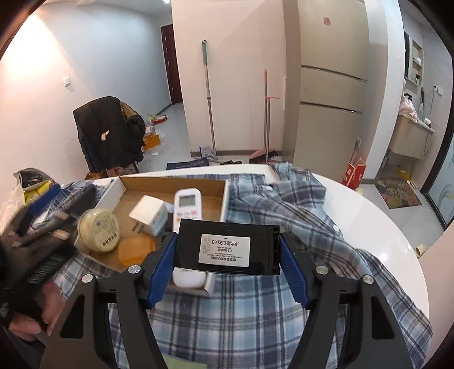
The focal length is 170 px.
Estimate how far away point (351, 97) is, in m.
0.822
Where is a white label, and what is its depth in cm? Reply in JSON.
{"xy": [218, 250], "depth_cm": 10.3}
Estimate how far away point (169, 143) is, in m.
2.167
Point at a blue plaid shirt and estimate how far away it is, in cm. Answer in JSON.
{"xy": [251, 323], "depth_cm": 16.1}
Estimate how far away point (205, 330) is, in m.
0.156
